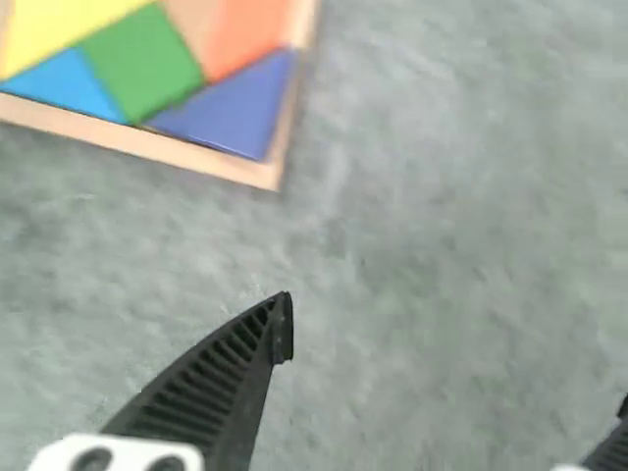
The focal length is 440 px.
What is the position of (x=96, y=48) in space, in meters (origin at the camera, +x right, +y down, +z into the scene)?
(-0.088, -0.072, 0.172)

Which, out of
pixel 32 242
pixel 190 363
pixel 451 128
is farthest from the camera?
pixel 451 128

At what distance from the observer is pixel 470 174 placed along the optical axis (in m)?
0.20

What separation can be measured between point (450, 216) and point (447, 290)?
0.03m

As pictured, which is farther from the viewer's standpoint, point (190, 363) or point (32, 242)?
point (32, 242)

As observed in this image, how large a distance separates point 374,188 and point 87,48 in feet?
0.42

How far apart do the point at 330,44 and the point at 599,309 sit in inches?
6.97

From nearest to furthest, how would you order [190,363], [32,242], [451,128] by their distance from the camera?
1. [190,363]
2. [32,242]
3. [451,128]

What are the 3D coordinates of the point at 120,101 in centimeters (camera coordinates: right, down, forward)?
(-7.9, -5.2, 17.3)

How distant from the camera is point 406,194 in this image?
199mm

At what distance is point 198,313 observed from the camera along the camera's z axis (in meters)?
0.19

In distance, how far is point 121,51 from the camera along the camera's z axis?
0.567 feet

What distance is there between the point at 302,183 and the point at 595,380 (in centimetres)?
17.0

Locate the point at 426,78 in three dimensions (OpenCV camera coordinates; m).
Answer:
(0.046, -0.071, 0.199)

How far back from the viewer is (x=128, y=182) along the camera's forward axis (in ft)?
0.60

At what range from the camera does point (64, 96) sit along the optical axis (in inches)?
6.71

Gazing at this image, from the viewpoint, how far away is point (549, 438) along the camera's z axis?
0.21m

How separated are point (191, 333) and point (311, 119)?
0.346ft

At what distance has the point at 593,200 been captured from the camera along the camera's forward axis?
0.21 m

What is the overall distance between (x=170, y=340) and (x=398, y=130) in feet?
0.44

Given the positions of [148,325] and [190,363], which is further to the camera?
[148,325]

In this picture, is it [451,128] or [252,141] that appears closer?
[252,141]

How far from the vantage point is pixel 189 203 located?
187 millimetres
